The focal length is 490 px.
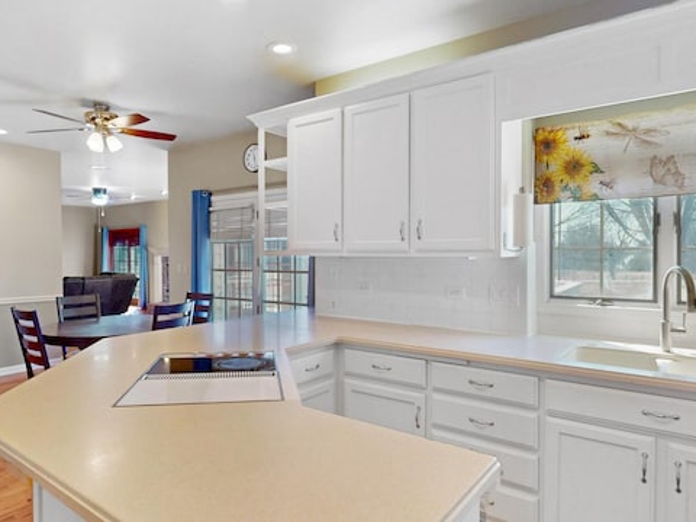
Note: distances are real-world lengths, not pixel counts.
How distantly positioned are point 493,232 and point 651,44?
99 centimetres

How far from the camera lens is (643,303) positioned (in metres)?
2.57

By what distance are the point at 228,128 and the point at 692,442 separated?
415 cm

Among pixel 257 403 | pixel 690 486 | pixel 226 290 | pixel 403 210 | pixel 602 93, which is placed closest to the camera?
pixel 257 403

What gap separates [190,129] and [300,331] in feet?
9.14

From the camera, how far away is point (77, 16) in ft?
7.93

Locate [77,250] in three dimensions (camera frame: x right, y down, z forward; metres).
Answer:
(-6.53, -0.26, 11.26)

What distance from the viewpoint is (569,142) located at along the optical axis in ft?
8.80

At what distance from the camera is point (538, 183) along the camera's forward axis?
9.05ft

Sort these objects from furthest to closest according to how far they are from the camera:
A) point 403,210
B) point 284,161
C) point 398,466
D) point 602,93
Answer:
point 284,161 > point 403,210 > point 602,93 > point 398,466

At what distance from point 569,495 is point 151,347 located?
1.90 m

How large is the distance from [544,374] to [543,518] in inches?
23.7

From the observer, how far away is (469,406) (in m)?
2.28

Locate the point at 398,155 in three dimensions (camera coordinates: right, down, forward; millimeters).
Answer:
(274, -588, 2749)

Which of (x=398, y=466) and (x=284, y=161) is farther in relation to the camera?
(x=284, y=161)

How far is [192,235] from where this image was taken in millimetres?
5110

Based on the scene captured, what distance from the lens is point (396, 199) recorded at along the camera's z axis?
2.76 m

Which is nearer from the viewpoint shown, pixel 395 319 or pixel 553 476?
pixel 553 476

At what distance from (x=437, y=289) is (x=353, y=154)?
96 centimetres

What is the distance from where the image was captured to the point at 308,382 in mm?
2466

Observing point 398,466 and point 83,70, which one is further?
point 83,70

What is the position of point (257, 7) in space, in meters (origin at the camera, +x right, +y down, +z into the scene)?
(-0.46, -1.27, 2.40)

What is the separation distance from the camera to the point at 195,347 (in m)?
2.22
